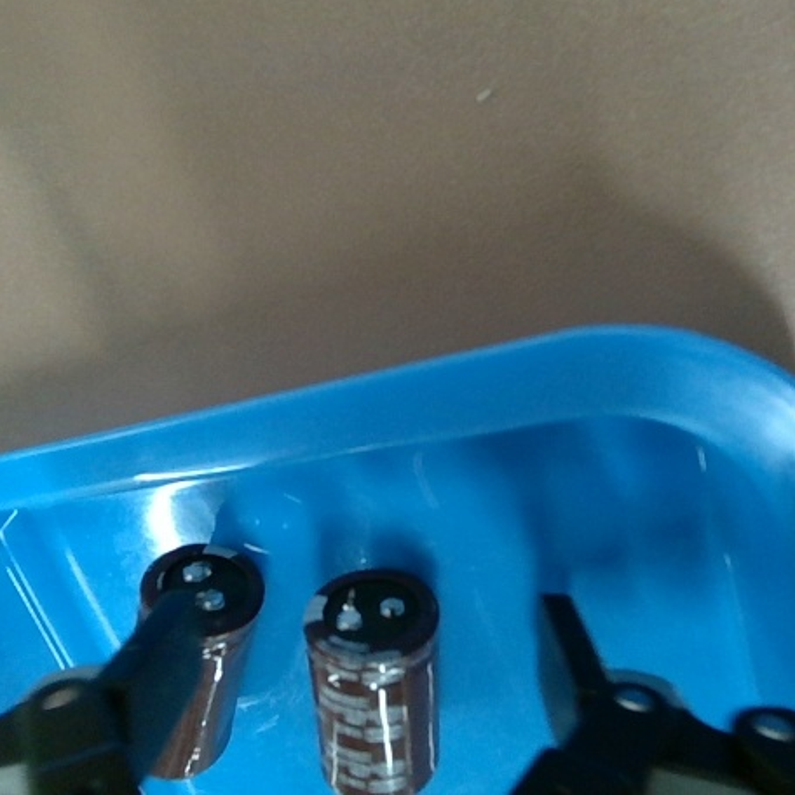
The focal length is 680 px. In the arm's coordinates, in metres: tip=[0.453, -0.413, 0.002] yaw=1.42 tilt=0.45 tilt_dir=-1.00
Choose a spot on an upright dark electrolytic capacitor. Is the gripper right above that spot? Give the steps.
Upright dark electrolytic capacitor: pixel (368, 689)
Going straight down, the gripper lands at: (367, 639)
Offset right in the image ≈ 0.011 m
Offset up in the image ≈ 0.009 m, after correcting for the viewing angle (in raw pixels, the point is below the landing spot)
Image right, in the arm's axes = (cos(yaw), sin(yaw)) = (cos(1.42), sin(1.42)) = (0.150, 0.989)
Image up, in the arm's axes = (-sin(yaw), cos(yaw)) = (-0.989, 0.150)
Move = offset right × image right + offset up × image up = 0.011 × (0.150, 0.989) + 0.009 × (-0.989, 0.150) = (-0.007, 0.012) m
Target = tip + move = (0.453, -0.413) + (-0.007, 0.012) = (0.446, -0.401) m
Distance to move = √((-0.007)² + 0.012²) = 0.014 m
Lined up (within 0.02 m)? 0.014 < 0.02, so yes
